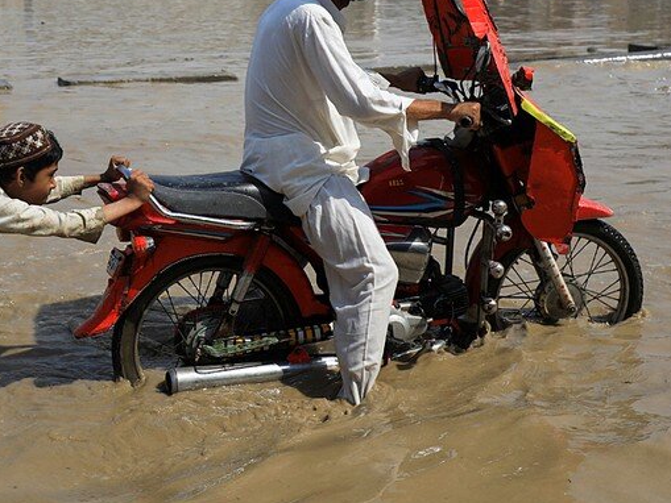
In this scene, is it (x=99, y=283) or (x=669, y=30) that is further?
(x=669, y=30)

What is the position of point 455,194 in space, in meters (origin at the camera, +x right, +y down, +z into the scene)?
(0.48, -0.23, 4.49)

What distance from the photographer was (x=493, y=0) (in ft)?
118

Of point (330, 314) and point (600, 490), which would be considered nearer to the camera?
point (600, 490)

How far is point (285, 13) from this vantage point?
13.1 feet

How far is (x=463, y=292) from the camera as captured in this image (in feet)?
15.4

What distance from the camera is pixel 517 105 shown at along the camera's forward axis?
4.43 metres

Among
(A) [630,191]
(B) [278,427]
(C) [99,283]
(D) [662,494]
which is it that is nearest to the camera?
(D) [662,494]

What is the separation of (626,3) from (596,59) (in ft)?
65.6

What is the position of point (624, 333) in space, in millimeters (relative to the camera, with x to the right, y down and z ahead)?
(1277, 362, 4985)

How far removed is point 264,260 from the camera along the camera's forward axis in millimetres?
4344

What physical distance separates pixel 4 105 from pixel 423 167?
8.40 metres

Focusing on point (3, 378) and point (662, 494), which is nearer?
point (662, 494)

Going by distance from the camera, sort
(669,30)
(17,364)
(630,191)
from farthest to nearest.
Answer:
(669,30), (630,191), (17,364)

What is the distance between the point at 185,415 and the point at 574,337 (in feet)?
5.89

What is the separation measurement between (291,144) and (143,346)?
1.20 metres

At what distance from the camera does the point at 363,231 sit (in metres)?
4.16

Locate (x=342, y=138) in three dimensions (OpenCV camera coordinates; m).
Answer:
(0.02, -0.43, 4.23)

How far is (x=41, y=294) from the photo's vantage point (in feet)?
19.0

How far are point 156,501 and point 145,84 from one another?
402 inches

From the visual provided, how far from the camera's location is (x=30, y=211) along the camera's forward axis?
391 centimetres

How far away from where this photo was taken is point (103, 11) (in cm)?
3324

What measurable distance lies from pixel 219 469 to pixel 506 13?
27.5 m
